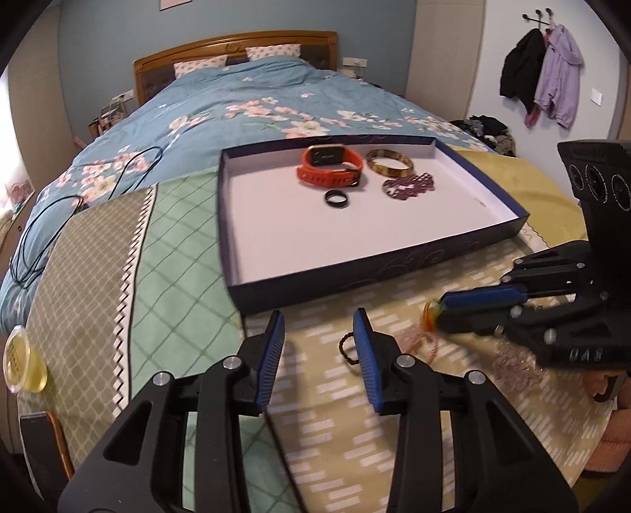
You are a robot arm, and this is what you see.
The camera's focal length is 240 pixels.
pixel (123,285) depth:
14.7 cm.
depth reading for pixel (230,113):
54.6 cm.
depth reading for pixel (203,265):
16.7 cm.
